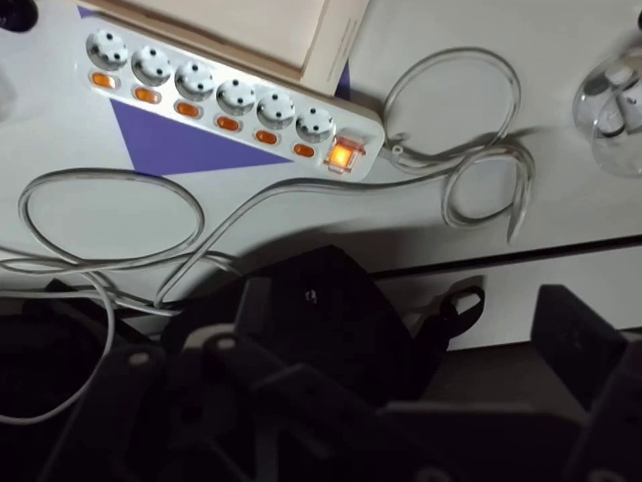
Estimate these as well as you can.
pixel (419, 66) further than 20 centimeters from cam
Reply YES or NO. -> YES
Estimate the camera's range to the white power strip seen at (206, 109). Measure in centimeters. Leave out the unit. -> 49.6
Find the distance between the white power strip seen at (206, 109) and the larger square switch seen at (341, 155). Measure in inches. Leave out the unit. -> 5.8
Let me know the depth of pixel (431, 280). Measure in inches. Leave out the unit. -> 26.5
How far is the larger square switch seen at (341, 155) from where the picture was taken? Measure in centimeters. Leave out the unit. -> 52.3
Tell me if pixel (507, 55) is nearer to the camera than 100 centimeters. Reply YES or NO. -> YES
